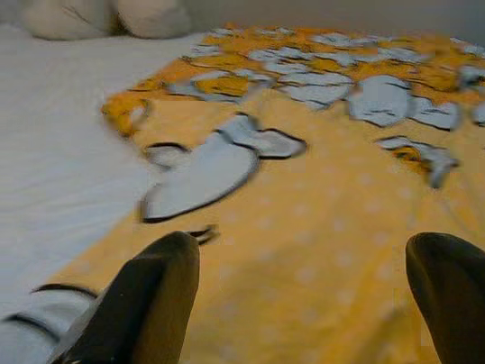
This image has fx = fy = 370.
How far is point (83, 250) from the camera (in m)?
0.288
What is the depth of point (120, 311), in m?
0.064
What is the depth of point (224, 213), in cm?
27.2
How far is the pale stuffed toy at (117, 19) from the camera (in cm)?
108.3
